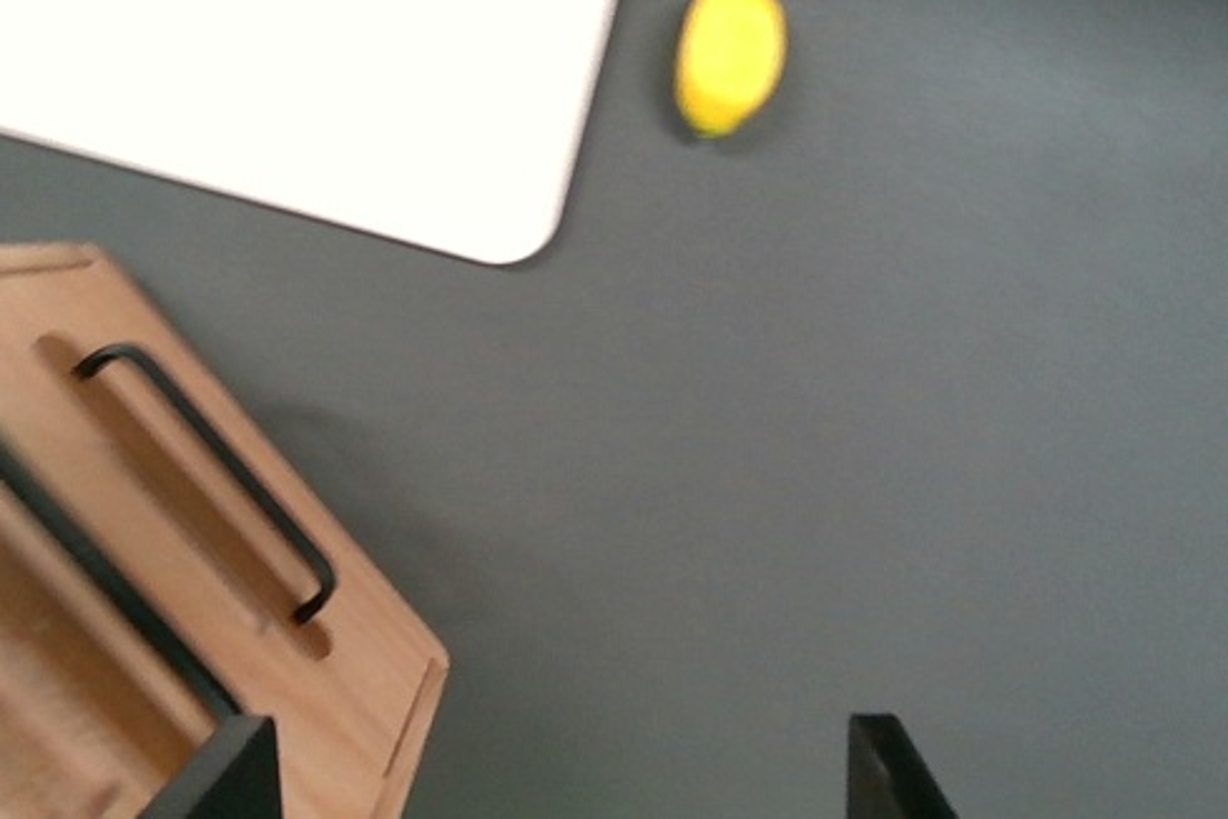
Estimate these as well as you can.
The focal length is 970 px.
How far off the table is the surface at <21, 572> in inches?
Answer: about 10.5 in
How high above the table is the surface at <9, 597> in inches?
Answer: about 11.0 in
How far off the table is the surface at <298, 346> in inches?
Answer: about 0.0 in
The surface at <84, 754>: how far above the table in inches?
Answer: about 11.8 in
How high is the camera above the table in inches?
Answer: about 23.5 in
